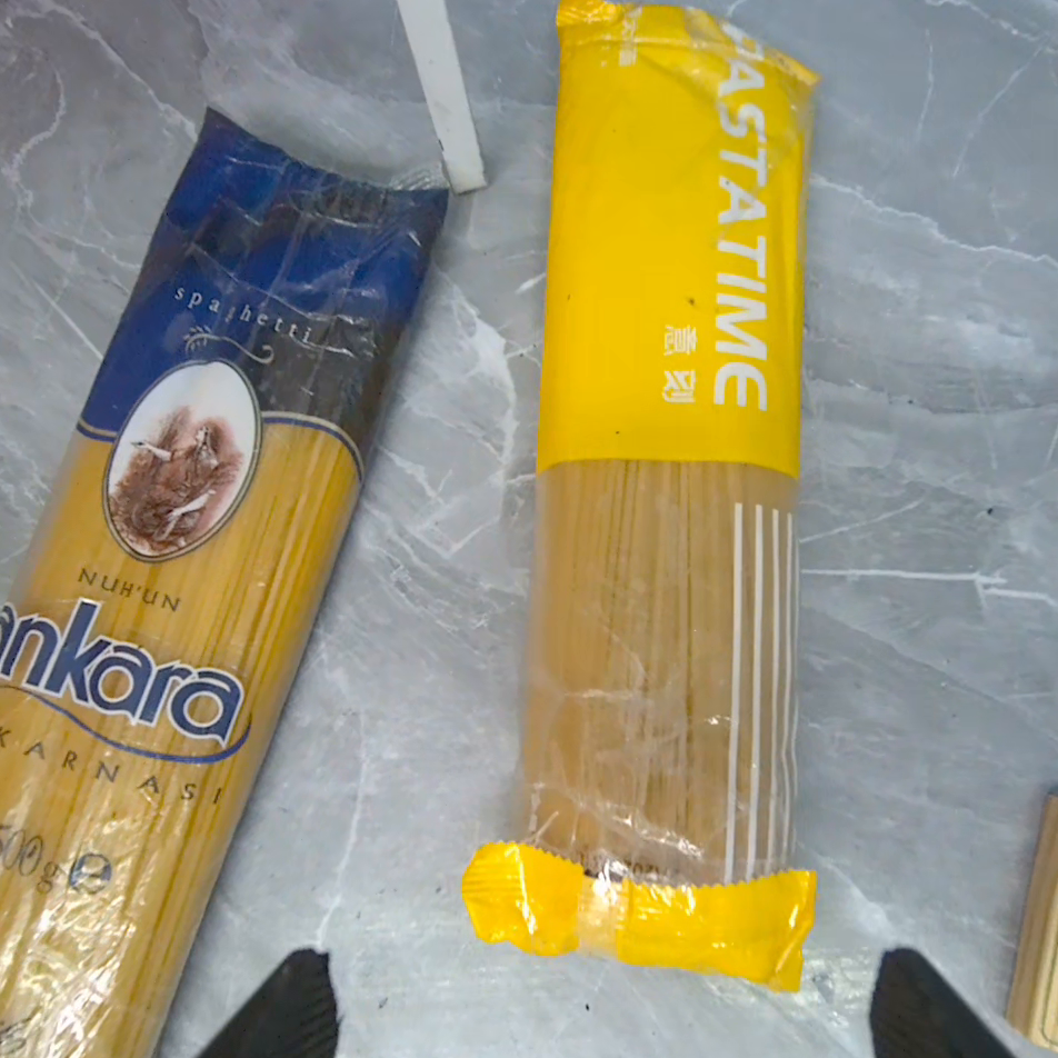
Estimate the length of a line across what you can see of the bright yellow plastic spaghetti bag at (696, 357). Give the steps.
Real size ≈ 25.9 cm
Opposite edges: (631, 963), (733, 27)
Size in the image = √((733 - 631)² + (963 - 27)²) = 942 px
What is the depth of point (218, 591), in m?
0.204
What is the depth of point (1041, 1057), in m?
0.206
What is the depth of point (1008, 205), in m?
0.256
